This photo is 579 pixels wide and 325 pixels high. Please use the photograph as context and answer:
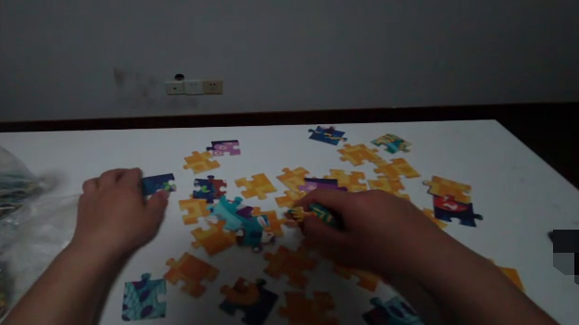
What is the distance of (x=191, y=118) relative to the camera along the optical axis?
1367 millimetres

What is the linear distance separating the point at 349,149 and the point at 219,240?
27.4cm

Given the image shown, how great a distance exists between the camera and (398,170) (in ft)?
1.532

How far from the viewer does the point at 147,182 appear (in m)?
0.382

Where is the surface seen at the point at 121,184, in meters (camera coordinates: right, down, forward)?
(-0.206, 0.037, 0.316)

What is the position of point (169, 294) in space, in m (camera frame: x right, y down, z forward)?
(-0.126, 0.186, 0.279)

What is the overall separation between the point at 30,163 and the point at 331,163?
47.9 cm

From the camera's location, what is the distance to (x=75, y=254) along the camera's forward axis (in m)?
0.229

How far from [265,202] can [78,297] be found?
0.247 metres

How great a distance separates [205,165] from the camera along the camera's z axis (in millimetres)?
417

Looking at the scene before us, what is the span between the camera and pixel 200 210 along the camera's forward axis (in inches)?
14.01

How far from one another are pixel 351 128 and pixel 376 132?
0.125ft

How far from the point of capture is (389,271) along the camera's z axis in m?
0.289

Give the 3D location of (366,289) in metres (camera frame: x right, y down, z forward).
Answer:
(0.076, 0.174, 0.326)

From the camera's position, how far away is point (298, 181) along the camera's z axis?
16.58 inches

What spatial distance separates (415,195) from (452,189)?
5.2cm

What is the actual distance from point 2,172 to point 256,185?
1.034 feet

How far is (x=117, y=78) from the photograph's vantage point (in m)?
1.096
